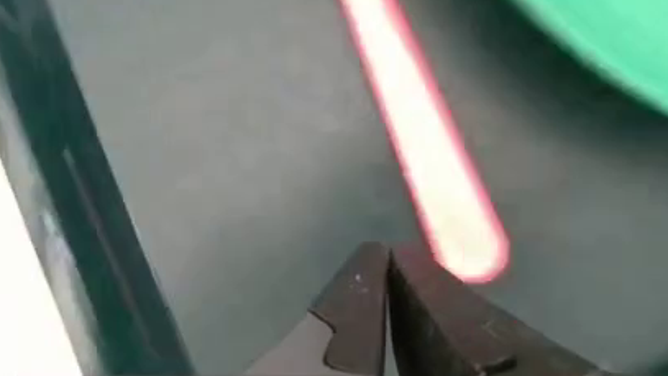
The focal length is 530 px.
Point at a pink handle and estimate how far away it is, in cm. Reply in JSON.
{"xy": [466, 235], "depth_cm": 15.6}
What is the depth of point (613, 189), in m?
0.158
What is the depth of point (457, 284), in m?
0.081
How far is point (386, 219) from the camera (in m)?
0.161
